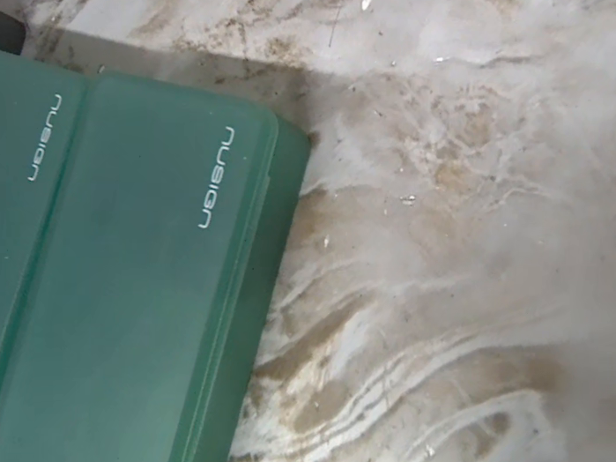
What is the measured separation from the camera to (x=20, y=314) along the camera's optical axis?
204 millimetres

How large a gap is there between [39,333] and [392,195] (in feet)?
0.37

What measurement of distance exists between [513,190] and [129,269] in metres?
0.11

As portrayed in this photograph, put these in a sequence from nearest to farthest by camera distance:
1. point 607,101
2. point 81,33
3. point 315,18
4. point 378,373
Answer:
point 607,101, point 378,373, point 315,18, point 81,33

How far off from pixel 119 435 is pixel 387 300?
0.263 feet

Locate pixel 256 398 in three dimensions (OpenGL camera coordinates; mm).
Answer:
(-14, -46, -187)

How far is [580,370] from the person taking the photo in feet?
0.46

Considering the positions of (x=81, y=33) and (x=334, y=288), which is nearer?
(x=334, y=288)

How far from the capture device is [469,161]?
0.16m

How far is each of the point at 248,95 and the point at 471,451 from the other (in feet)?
0.41

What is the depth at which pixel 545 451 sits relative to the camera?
0.14m

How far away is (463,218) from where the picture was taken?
159 millimetres

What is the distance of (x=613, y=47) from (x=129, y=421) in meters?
0.16

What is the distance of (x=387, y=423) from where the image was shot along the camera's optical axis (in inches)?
6.46

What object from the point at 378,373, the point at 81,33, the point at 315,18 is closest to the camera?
the point at 378,373

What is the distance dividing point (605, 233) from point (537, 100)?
38mm

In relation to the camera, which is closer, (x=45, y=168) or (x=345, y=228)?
(x=345, y=228)

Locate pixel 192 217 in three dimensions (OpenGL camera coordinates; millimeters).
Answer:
(-30, 4, -172)

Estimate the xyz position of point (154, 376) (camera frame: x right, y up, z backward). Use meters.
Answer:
(-0.039, -0.036, -0.173)

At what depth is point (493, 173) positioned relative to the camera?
15.5 cm

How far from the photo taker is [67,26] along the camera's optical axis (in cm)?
25.1

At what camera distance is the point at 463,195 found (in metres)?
0.16

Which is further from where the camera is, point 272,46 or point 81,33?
point 81,33
